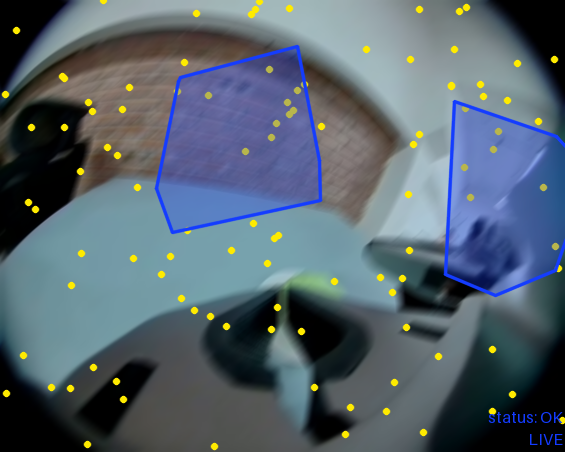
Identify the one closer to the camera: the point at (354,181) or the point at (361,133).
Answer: In the depth comparison of the point at (354,181) and the point at (361,133), the closer one is the point at (361,133).
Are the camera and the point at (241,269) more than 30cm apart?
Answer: no
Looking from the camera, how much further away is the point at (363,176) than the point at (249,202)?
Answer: The camera's distance to the point at (363,176) is greater than its distance to the point at (249,202) by 28.5cm.
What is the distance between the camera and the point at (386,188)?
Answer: The camera's distance to the point at (386,188) comes out to 81.6cm.
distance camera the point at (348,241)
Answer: The range from the camera to the point at (348,241) is 46.0cm.
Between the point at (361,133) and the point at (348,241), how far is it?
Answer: The real-world distance between the point at (348,241) and the point at (361,133) is approximately 65.4cm.
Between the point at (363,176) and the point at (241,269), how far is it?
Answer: The distance from the point at (241,269) to the point at (363,176) is 92.4cm.
